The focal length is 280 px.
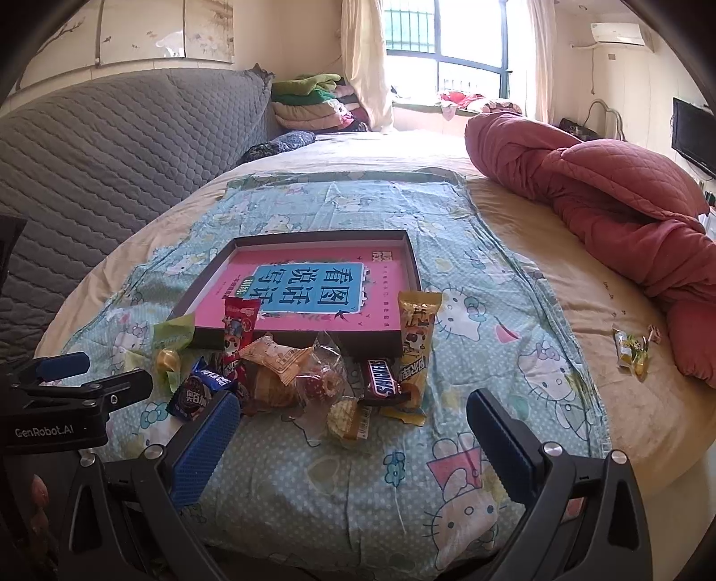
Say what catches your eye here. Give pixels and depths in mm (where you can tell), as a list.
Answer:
- red quilt (603, 183)
- grey quilted headboard (112, 148)
- stray candy wrapper (631, 352)
- yellow bar (415, 339): 229 mm

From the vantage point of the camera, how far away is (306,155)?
1051 mm

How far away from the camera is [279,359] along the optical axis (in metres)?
0.208

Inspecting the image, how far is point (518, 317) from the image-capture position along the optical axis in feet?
1.043

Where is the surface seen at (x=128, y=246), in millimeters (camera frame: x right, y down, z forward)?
(-576, -168, 508)

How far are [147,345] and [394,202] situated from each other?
0.565 m

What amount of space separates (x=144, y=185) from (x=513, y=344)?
3.327 ft

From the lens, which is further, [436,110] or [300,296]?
[436,110]

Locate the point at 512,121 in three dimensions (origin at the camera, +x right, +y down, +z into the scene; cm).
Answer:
(46.5, -56.5, 56.1)

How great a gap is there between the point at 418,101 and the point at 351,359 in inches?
123.09

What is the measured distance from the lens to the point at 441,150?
1.074 metres

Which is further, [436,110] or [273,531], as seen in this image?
[436,110]

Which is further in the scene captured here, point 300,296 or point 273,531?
point 300,296

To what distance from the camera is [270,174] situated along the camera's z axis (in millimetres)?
778

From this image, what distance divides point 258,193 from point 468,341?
683 millimetres

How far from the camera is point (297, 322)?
1.047 ft

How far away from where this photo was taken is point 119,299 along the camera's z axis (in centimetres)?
36.4

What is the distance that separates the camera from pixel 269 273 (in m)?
0.405
